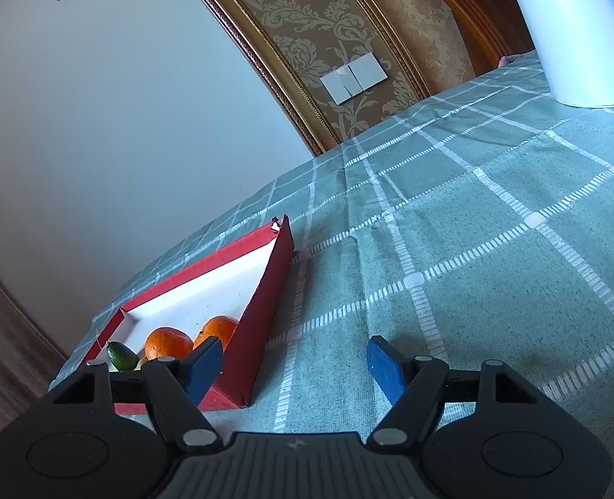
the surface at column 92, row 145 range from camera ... 31.4 in
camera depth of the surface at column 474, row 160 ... 10.8 in
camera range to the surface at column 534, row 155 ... 8.6 in
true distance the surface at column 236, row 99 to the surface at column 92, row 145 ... 18.5 in
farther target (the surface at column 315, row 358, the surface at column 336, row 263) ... The surface at column 336, row 263
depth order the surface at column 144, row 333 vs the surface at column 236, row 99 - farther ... The surface at column 236, row 99
